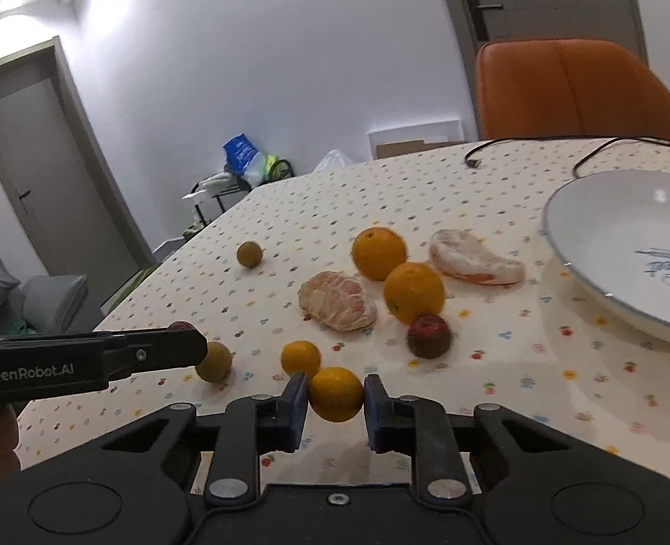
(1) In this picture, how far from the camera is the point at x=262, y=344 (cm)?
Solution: 26.0 centimetres
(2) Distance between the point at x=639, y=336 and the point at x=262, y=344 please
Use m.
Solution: 0.247 metres
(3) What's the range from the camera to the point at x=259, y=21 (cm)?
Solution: 154.9 centimetres
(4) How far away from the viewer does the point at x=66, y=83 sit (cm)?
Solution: 186.4 centimetres
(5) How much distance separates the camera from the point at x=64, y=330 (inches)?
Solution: 49.2 inches
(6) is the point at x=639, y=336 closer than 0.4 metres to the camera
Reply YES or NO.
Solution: YES
